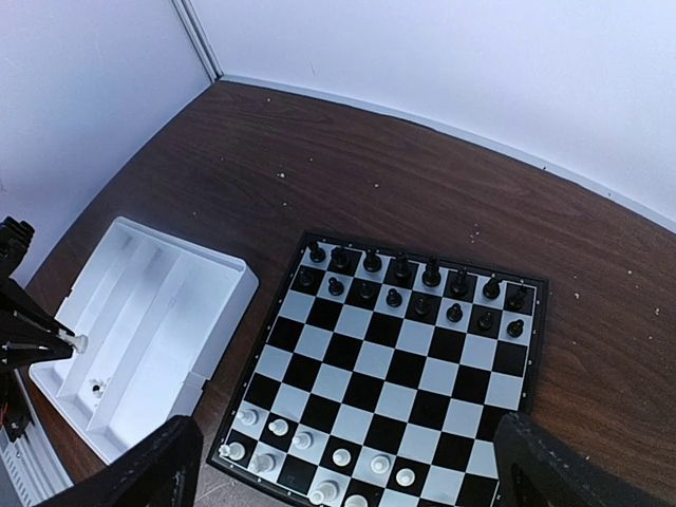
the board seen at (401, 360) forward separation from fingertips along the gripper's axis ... 191mm
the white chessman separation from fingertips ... 270mm
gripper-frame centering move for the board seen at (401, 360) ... right: 52mm / down: 136mm
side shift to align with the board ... right: 52mm
